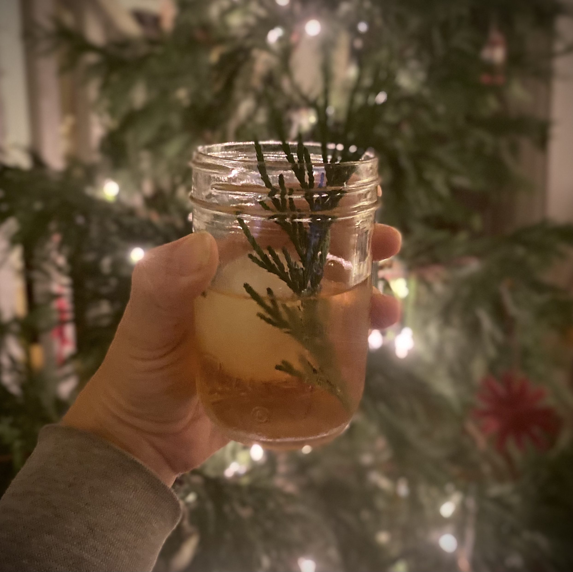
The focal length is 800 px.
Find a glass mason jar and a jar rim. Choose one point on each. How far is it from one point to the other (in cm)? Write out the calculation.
Glass mason jar: at (282, 290), depth ~ 31.4 cm
Jar rim: at (275, 164), depth ~ 31.7 cm
Difference across the image ~ 5.0 cm
Depth difference = 31.7 - 31.4 = 0.3 cm
Straight-line distance = sqrt(difference across the image**2 + depth difference**2) = sqrt(5.0**2 + 0.3**2) = 5.0 cm
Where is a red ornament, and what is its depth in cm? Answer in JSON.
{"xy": [516, 413], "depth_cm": 70.1}
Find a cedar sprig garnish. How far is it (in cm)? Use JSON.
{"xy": [299, 268], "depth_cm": 31.1}
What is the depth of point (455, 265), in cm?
62.8
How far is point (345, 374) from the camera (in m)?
0.340
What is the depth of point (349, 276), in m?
0.336
